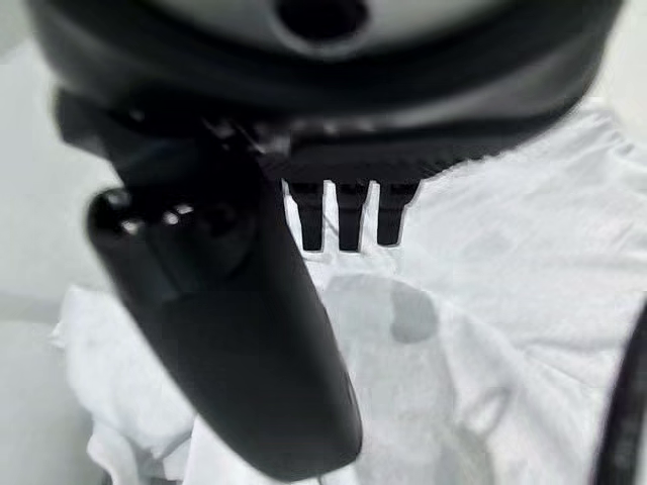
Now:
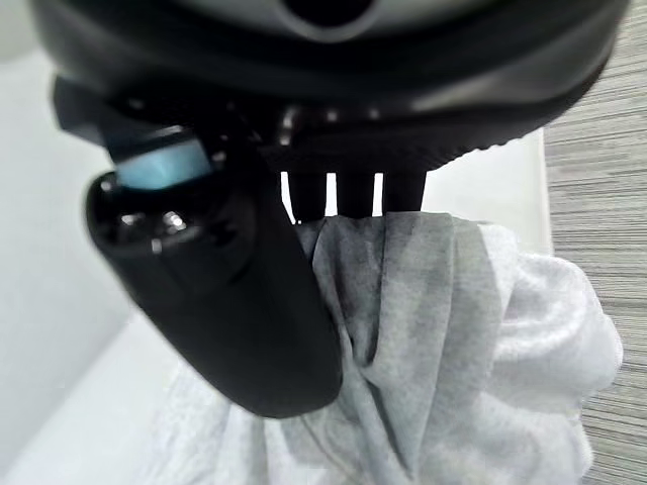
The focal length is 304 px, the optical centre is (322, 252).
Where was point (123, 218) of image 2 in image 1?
on the gripper
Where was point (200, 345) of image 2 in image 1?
on the gripper
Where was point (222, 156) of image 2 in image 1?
moved
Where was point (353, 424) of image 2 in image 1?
out of view
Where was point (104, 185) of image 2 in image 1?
on the gripper
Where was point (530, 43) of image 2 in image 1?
on the gripper
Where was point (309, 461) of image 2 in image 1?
out of view
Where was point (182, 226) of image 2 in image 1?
moved
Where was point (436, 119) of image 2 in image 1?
on the gripper
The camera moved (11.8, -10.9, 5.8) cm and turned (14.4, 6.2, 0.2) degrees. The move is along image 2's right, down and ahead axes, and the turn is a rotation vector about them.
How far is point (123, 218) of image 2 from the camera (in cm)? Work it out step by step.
In image 1: it moves with the camera, so can't triangulate
Depth: about 5.7 cm
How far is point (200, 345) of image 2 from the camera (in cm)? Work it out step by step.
In image 1: it moves with the camera, so can't triangulate
Depth: about 6.4 cm
